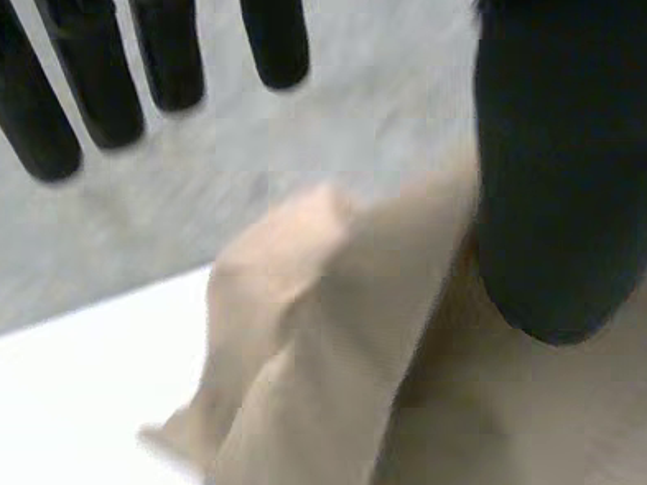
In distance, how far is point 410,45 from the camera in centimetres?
85.3

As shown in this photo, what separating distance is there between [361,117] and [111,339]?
17.06 inches

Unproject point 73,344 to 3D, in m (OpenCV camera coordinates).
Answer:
(-0.227, 0.093, 0.567)

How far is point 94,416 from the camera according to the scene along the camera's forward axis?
42.5 cm

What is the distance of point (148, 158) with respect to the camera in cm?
69.3

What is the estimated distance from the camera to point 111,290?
68.7 centimetres

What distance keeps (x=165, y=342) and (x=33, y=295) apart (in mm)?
213

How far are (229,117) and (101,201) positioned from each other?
17.4cm

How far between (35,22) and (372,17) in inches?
15.91

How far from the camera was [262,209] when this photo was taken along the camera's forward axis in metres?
0.770

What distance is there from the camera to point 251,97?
2.451 feet

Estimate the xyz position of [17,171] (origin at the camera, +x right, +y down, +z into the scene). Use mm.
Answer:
(-307, -71, 624)

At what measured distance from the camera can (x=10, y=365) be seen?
543mm

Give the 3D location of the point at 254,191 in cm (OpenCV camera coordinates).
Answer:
(-8.3, -6.0, 76.3)

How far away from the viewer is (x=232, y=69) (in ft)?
2.397

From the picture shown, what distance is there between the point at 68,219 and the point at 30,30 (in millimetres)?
191

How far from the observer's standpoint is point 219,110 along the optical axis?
28.67 inches

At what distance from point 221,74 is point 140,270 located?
238 millimetres
